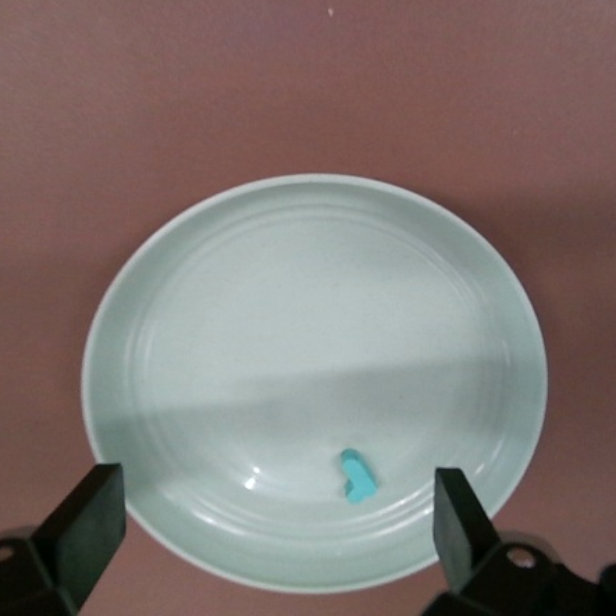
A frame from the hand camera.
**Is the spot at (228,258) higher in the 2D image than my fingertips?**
yes

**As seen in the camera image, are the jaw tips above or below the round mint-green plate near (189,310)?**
below

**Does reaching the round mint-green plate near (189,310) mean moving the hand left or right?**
left

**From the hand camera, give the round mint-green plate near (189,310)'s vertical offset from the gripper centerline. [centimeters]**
up by 3.9 centimetres

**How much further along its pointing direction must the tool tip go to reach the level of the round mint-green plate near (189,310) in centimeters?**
approximately 8.0 centimetres

